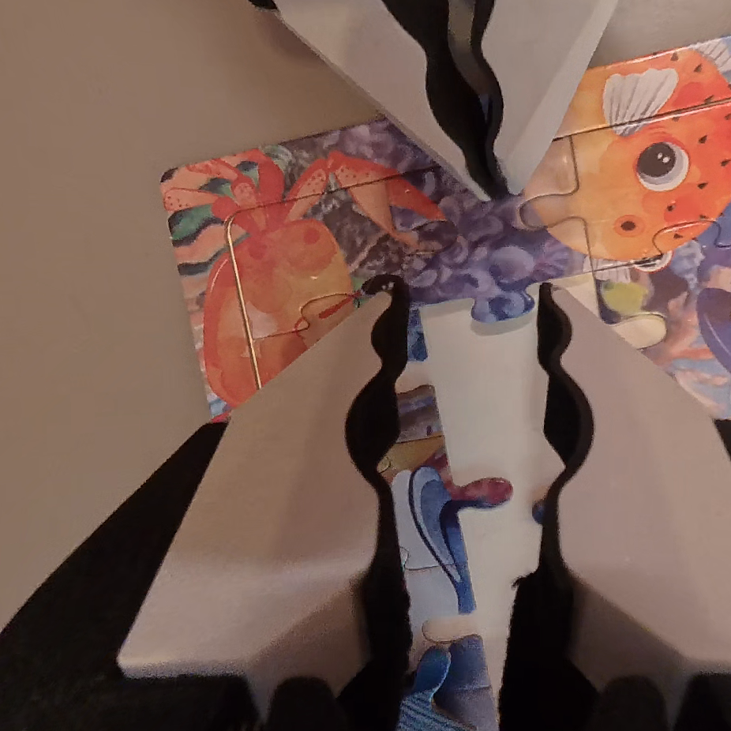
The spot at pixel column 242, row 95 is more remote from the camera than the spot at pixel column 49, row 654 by 10.5 cm.
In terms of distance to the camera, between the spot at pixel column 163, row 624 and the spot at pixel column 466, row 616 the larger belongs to the spot at pixel column 466, row 616.
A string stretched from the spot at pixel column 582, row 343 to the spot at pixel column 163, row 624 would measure 7.5 cm.
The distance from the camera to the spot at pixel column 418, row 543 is 17.0 cm.
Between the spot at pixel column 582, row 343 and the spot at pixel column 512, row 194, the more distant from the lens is the spot at pixel column 512, row 194.
